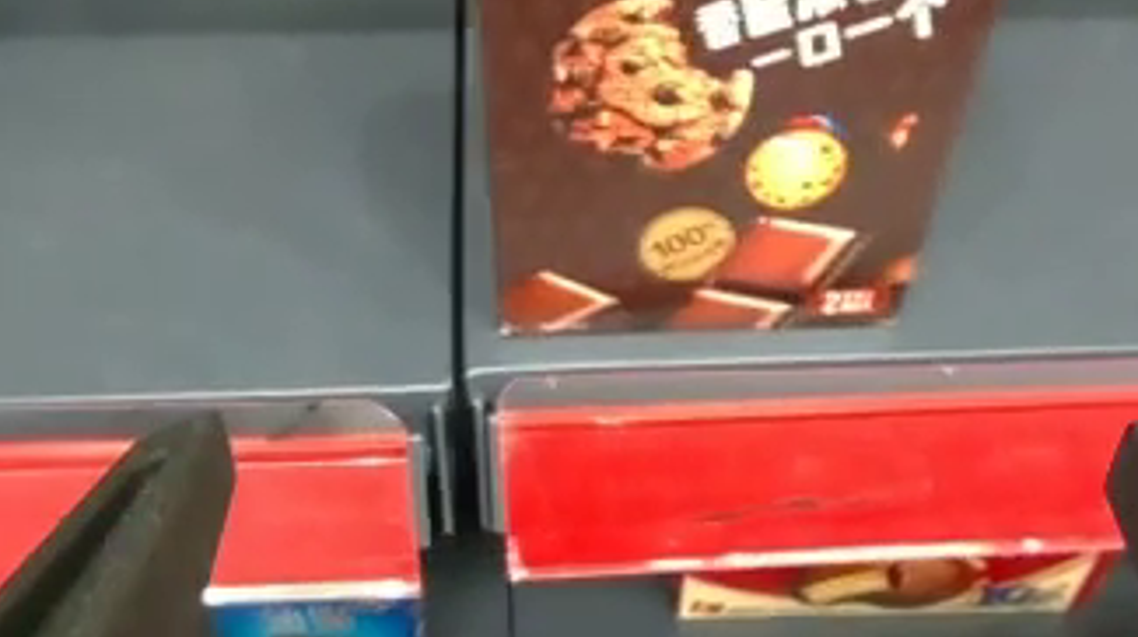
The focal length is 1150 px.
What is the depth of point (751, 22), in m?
0.20
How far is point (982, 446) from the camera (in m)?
0.26
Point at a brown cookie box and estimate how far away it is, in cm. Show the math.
Location: (737, 5)
Endpoints: (484, 96), (968, 96)
Size in the image = 968 - 484 = 484 px
Real size ≈ 8.9 cm
Depth = focal length × real size / size in the image = 1150 × 8.9 / 484 = 21.1 cm
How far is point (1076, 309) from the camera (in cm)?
26.2
